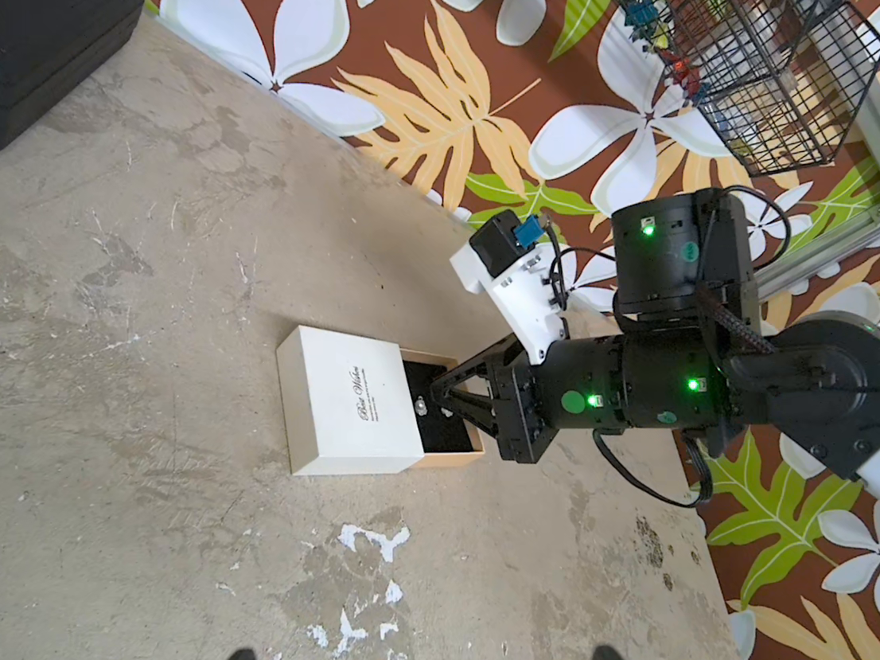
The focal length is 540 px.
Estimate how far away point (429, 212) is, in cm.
62.4
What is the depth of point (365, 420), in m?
0.375
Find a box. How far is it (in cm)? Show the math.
Position in the image: (350, 416)
Opposite edges: (372, 339), (387, 473)
Size in pixels = √((387 - 372)² + (473 - 339)²) = 135 px
Actual size ≈ 9.6 cm
Depth = focal length × actual size / size in pixels = 540 × 9.6 / 135 = 38.4 cm
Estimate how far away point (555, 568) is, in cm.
50.1
